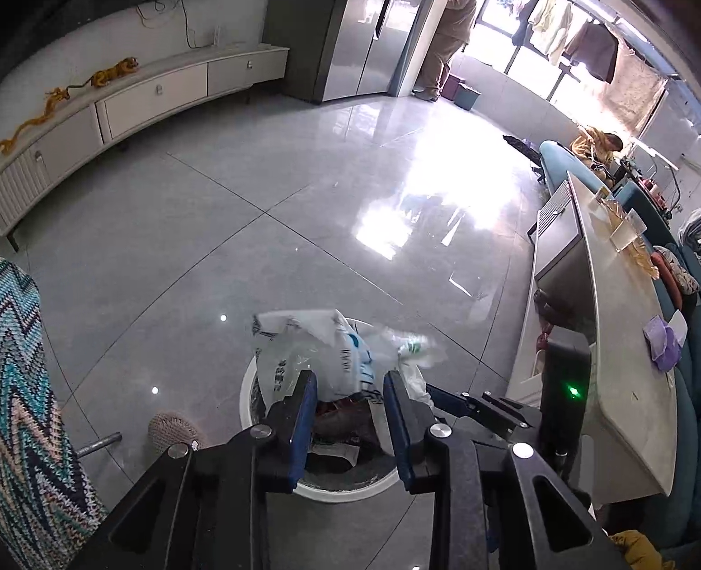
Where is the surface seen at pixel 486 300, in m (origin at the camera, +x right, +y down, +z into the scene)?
(0.459, 0.044, 0.858)

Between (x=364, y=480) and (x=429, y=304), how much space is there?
0.571m

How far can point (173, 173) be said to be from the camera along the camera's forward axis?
2.902 feet

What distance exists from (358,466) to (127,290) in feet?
2.355

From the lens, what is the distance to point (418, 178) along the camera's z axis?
120.1 cm

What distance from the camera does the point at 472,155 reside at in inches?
64.12

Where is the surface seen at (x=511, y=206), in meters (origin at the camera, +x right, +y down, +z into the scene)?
(0.910, -0.463, 1.348)

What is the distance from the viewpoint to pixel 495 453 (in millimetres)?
62

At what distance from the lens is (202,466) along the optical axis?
0.188 feet

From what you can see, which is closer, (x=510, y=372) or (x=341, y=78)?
(x=510, y=372)

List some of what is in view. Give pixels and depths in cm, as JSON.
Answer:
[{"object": "bin", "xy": [246, 391], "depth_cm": 30.1}]

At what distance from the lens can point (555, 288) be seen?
2.246 ft

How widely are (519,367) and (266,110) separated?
170.7 centimetres

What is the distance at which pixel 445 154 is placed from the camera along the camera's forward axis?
1.484 metres

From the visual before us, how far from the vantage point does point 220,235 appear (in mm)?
757

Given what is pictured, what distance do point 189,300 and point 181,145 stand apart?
0.885 metres

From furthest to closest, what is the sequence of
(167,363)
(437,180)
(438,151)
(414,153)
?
(438,151)
(414,153)
(437,180)
(167,363)

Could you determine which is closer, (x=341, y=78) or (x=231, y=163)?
(x=231, y=163)
